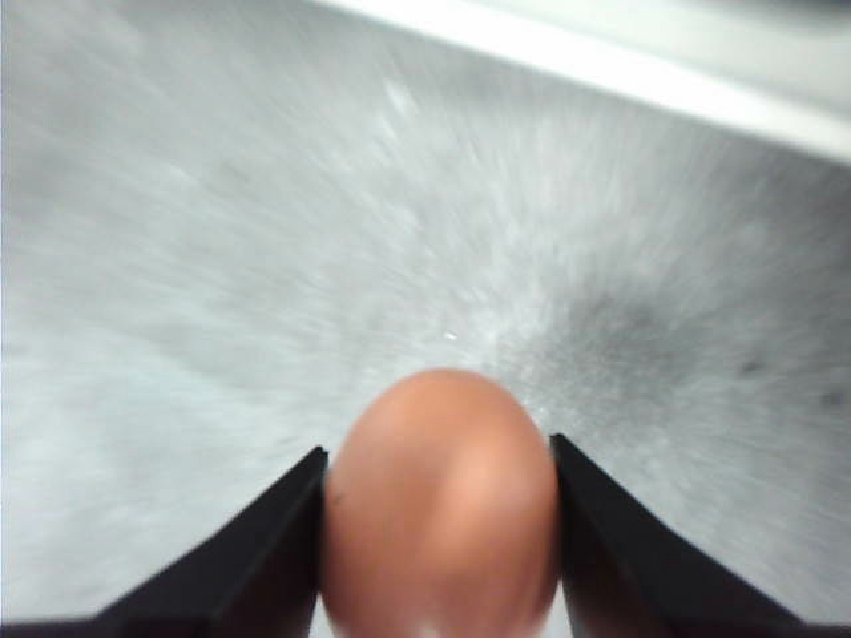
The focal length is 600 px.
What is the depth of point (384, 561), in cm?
8.8
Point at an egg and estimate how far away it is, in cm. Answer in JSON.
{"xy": [442, 512], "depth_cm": 8.8}
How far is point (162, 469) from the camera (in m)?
0.231
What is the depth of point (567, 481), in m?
0.101
